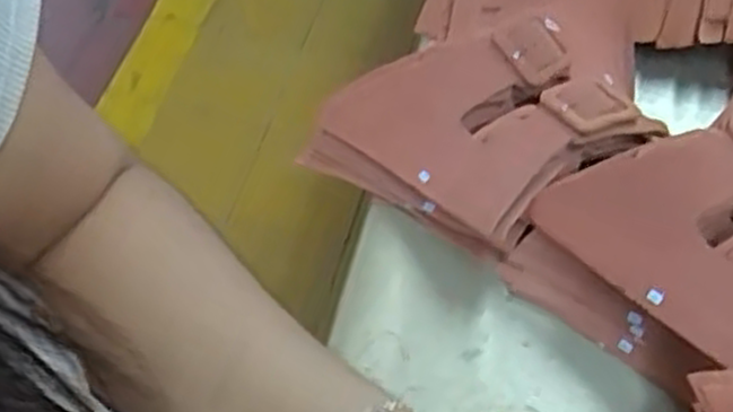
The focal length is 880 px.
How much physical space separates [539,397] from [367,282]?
0.13 m

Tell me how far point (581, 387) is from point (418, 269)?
0.12 m

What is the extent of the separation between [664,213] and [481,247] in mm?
124

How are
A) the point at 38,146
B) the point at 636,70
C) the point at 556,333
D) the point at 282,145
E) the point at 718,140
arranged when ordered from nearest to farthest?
1. the point at 38,146
2. the point at 718,140
3. the point at 556,333
4. the point at 636,70
5. the point at 282,145

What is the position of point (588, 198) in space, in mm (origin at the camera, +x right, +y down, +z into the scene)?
(124, -4, 484)

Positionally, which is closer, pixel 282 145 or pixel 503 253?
pixel 503 253

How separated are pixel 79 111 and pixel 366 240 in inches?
10.01

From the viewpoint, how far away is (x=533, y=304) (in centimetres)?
53.7

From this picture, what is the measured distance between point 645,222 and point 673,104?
0.20m

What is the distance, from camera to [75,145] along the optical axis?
0.35 m

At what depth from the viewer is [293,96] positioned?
5.351ft

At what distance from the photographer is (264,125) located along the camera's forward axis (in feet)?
5.47

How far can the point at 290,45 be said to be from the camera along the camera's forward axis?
5.360 feet

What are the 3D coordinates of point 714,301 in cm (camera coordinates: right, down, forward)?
(17.8, 4.9, 44.0)

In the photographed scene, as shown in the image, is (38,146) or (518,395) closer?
(38,146)

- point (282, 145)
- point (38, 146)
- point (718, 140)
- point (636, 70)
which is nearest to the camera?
point (38, 146)

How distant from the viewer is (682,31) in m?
0.60

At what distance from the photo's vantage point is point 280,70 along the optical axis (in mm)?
1650

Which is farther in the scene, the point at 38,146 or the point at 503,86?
the point at 503,86

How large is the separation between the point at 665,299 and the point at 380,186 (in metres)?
0.20

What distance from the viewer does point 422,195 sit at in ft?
1.80

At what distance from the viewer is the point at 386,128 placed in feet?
1.85

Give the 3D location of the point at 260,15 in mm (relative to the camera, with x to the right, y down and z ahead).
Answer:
(-201, -364, 1699)
